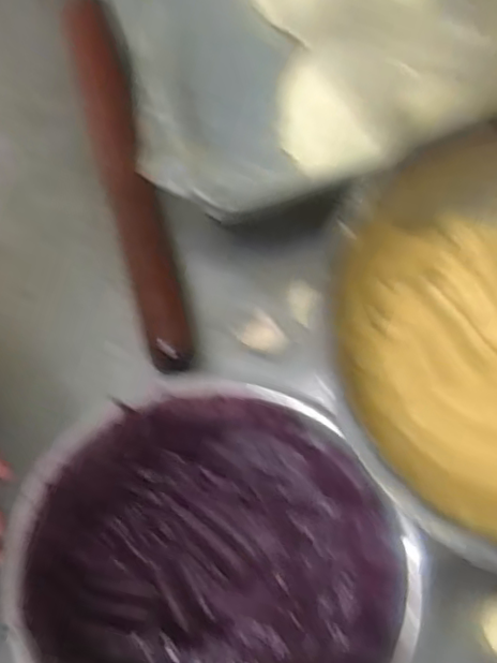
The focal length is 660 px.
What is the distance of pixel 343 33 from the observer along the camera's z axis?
605 millimetres

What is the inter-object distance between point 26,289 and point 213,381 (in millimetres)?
201

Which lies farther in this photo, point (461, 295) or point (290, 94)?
point (290, 94)

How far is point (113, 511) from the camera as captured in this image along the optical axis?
0.450m

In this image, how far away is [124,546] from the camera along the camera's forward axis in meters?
0.443

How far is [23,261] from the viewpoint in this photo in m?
0.555

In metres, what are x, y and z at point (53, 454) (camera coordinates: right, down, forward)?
(-0.122, 0.078, 0.400)

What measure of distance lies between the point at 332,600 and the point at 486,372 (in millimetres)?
212

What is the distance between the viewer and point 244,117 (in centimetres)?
61.3

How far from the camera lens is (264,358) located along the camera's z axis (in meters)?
0.531

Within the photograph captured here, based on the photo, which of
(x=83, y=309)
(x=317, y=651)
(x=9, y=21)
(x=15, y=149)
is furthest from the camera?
(x=9, y=21)

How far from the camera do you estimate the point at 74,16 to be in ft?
2.075

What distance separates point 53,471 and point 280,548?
0.168 meters

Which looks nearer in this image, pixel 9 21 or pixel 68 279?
pixel 68 279

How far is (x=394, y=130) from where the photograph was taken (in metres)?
0.569

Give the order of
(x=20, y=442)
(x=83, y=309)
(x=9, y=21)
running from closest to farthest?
(x=20, y=442), (x=83, y=309), (x=9, y=21)

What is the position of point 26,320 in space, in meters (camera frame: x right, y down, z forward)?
(-0.178, -0.003, 0.536)

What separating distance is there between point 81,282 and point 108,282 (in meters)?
0.023

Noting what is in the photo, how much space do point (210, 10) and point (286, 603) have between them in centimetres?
52.3

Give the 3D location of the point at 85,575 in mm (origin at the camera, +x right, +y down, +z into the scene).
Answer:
(-113, 169, 425)

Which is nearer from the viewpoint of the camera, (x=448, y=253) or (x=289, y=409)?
(x=289, y=409)

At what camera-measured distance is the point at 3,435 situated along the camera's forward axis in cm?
48.6

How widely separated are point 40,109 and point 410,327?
1.189ft
